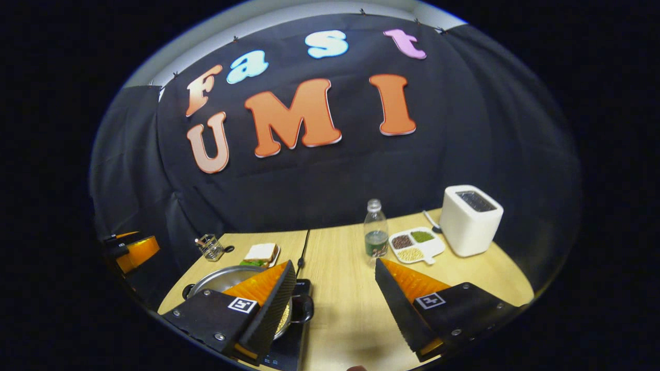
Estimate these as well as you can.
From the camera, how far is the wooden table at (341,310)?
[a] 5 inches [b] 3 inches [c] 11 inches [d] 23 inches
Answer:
c
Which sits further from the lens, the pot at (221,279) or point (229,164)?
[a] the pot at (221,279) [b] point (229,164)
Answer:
b
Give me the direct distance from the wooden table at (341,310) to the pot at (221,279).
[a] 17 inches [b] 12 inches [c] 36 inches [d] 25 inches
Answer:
b
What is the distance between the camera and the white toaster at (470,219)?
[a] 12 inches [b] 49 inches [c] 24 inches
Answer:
a
